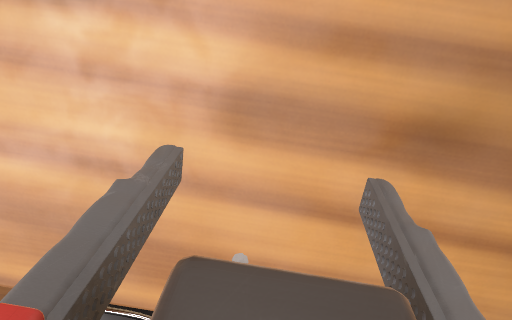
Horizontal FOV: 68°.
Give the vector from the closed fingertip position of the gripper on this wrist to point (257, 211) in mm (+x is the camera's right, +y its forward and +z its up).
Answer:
(-6, 55, -22)

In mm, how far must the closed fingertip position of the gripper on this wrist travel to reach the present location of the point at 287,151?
43

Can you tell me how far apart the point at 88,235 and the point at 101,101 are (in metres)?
0.122

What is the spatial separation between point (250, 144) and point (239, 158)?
0.011 metres

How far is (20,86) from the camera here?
203 millimetres

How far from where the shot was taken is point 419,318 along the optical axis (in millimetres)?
96

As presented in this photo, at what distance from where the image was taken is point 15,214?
0.236m

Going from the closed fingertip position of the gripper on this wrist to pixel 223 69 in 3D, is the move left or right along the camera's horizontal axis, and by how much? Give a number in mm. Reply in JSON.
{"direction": "left", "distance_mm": 24}

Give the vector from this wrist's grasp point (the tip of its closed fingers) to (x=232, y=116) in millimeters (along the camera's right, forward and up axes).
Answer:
(-20, 34, 32)

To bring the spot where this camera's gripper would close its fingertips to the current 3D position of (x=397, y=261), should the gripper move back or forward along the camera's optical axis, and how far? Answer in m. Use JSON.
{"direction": "back", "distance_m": 0.051}

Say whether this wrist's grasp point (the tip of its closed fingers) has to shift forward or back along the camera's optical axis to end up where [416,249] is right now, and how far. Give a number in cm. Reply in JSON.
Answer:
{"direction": "back", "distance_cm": 5.2}

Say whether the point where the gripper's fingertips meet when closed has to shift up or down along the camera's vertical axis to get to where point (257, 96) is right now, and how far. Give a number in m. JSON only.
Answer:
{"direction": "up", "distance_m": 0.042}

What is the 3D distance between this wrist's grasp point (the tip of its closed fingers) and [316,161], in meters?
0.049

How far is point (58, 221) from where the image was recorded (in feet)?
0.774

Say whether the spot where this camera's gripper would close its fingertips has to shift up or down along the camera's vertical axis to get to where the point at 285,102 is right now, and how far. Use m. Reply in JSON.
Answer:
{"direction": "up", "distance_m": 0.039}

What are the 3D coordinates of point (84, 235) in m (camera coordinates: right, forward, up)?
(-0.045, 0.100, -0.020)

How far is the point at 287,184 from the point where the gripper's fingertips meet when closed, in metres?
0.049

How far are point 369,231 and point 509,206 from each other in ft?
0.379

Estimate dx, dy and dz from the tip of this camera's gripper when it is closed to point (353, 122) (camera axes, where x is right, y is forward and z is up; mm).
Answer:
(44, 30, 28)

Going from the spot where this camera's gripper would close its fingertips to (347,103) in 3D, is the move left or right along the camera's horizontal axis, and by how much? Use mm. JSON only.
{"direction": "right", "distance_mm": 40}
